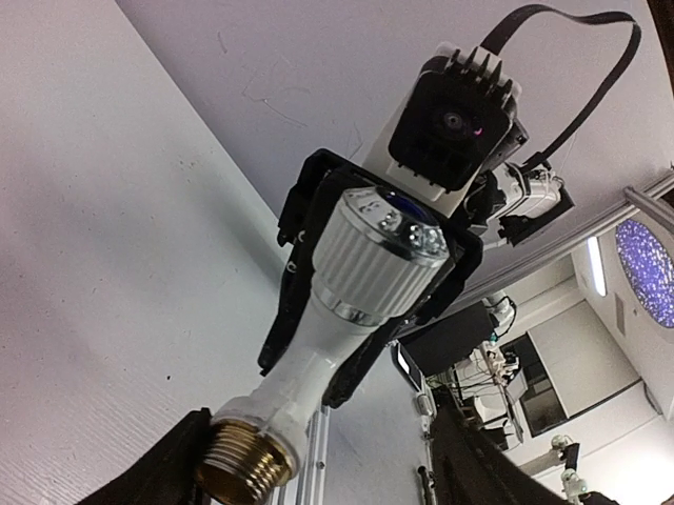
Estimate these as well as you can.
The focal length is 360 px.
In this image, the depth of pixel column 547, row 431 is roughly 155.4 inches.
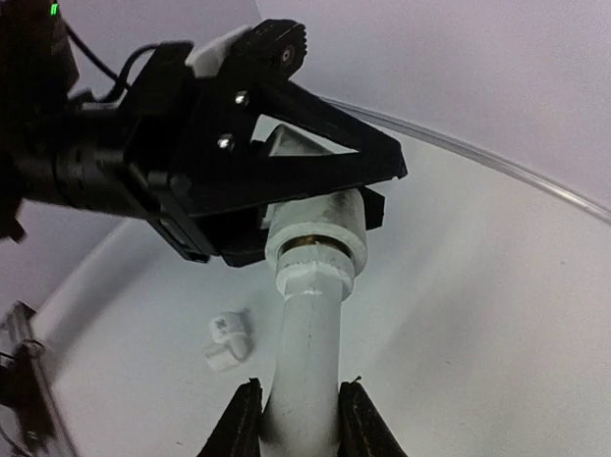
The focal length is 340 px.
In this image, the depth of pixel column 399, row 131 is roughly 21.8 inches.
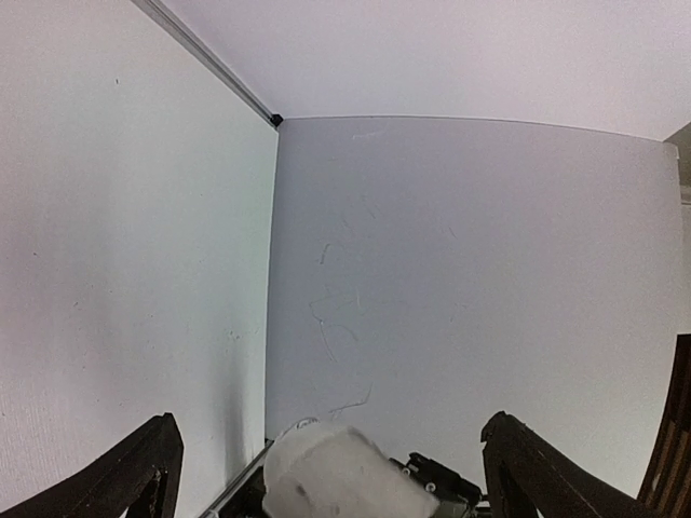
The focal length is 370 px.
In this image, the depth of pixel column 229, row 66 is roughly 22.1 inches.
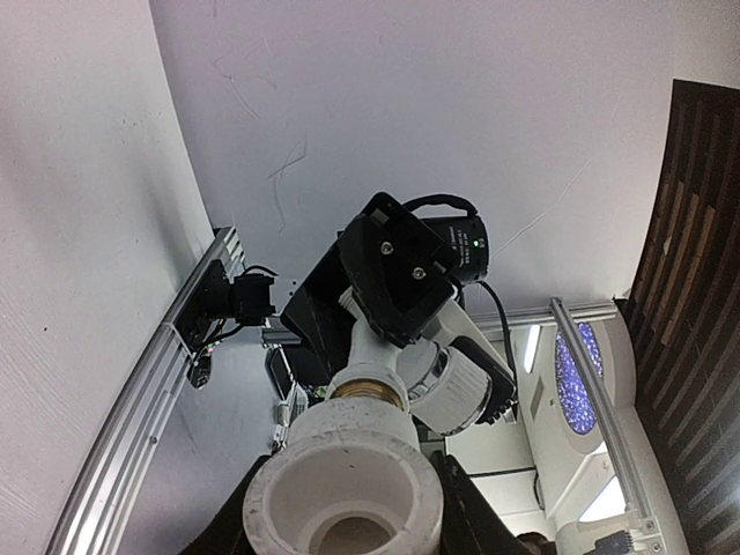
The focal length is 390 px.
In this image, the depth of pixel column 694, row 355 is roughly 65.9 inches.
